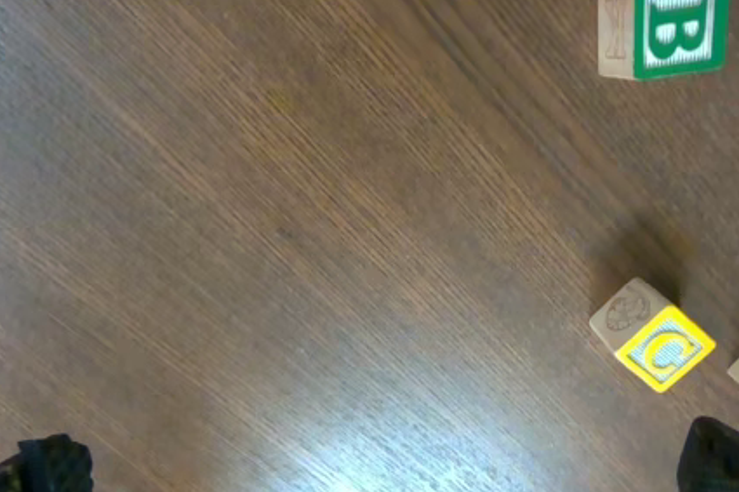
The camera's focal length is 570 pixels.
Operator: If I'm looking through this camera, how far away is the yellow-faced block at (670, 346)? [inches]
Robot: 8.8
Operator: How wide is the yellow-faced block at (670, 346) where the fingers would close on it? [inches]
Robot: 1.2
